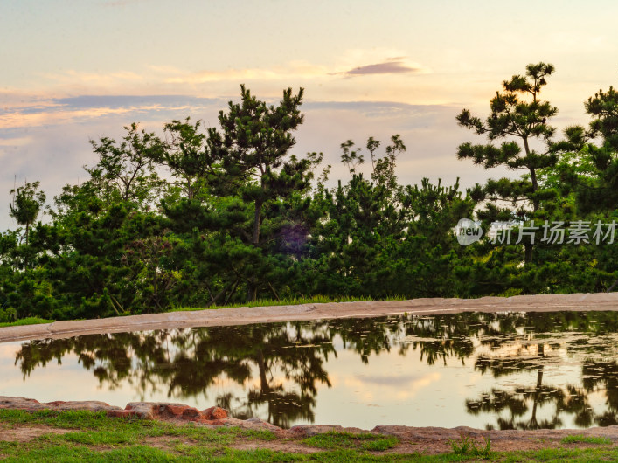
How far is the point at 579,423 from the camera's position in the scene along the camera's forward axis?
25.8 ft

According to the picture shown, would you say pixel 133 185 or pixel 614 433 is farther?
pixel 133 185

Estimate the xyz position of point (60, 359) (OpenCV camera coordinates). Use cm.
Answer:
(-468, 241, 1367)

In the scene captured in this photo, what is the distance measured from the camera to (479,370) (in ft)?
35.8

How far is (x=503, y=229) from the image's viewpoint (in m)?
23.2

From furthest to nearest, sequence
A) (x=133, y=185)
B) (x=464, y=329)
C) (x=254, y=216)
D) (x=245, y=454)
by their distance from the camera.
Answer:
(x=133, y=185) → (x=254, y=216) → (x=464, y=329) → (x=245, y=454)

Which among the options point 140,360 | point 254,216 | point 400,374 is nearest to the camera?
point 400,374

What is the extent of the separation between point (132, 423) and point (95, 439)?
0.78 meters

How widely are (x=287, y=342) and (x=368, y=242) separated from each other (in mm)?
9867

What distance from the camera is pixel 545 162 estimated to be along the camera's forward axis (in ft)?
79.4

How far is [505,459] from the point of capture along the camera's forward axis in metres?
6.03

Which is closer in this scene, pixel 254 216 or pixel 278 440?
pixel 278 440

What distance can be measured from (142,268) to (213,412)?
1413 centimetres

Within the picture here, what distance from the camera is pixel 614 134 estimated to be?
76.4 feet

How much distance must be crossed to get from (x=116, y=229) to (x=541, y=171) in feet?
102

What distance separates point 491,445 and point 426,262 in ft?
52.4

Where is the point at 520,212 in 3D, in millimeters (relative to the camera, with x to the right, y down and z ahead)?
(6921, -615, 23893)

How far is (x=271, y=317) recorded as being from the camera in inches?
740

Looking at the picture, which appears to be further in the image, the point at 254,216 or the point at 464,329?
the point at 254,216

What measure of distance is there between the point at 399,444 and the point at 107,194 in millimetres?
31361

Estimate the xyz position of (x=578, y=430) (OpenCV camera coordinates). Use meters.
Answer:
(2.56, 1.89, 6.96)

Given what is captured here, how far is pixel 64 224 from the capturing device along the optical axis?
24781 mm

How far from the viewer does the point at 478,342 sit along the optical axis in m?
13.6
